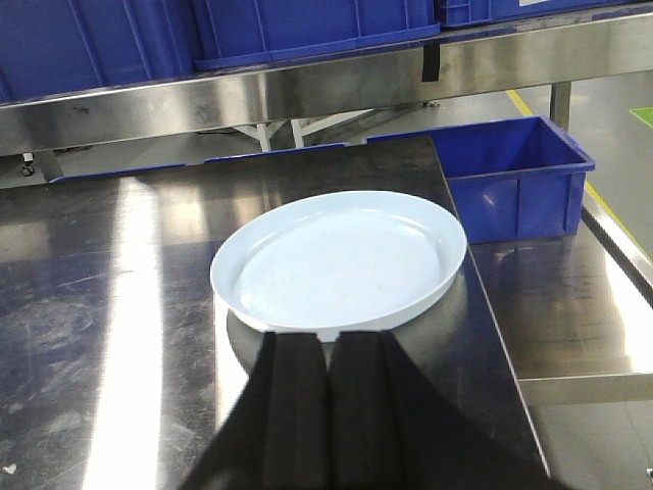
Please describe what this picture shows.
A shallow, pale oval dish rests on a dark, reflective surface in front of a dark gripper, with blue containers and metal framework in the background.
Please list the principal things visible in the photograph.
Pale oval dish, dark reflective surface, blue containers, metal framework, dark gripper
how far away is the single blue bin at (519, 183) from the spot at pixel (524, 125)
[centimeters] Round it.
approx. 29 centimetres
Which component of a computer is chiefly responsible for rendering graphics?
The graphics processing unit (GPU)
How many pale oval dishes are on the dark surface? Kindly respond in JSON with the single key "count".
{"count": 1}
